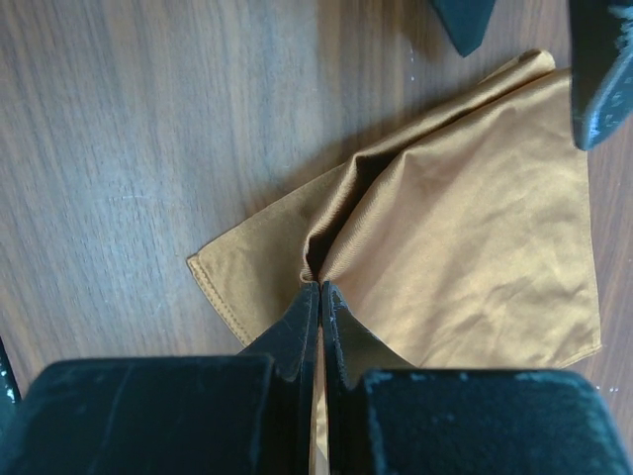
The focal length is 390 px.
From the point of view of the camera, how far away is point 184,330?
229 mm

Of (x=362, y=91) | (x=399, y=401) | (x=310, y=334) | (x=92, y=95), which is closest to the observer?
(x=399, y=401)

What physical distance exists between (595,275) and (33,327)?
1.280 ft

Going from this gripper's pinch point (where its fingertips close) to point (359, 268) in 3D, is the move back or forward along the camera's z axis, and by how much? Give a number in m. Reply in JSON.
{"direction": "forward", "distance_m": 0.079}

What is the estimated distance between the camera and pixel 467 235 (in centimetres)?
26.2

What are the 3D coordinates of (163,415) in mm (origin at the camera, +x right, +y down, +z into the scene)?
(-13, 14, 31)

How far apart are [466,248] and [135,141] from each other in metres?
0.212

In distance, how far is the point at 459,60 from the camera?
228mm

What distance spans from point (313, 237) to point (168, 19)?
0.130 m

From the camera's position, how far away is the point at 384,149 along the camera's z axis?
0.220 metres

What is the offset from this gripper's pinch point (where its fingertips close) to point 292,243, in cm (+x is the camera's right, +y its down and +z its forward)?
(-1.8, -1.8, 8.2)

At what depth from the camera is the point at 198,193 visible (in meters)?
0.210

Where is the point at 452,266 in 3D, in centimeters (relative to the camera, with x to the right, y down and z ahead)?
(8.7, 1.6, 26.5)

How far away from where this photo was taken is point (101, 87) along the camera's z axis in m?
0.183

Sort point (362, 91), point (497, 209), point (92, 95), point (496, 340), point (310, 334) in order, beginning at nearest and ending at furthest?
point (310, 334), point (92, 95), point (362, 91), point (497, 209), point (496, 340)

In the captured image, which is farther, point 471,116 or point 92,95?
point 471,116

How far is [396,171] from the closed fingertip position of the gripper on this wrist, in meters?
0.096

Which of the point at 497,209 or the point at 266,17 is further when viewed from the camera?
the point at 497,209

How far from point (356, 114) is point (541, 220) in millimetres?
160

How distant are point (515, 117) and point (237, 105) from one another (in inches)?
6.47

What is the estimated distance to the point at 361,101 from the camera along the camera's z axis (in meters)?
0.220

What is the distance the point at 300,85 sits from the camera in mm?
208

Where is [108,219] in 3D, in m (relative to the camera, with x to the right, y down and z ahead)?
(-0.112, -0.013, 0.201)

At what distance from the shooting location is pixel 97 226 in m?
0.200

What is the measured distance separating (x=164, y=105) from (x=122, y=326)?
123 millimetres

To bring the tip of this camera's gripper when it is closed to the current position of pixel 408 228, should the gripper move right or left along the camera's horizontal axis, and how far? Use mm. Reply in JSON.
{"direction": "right", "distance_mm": 53}
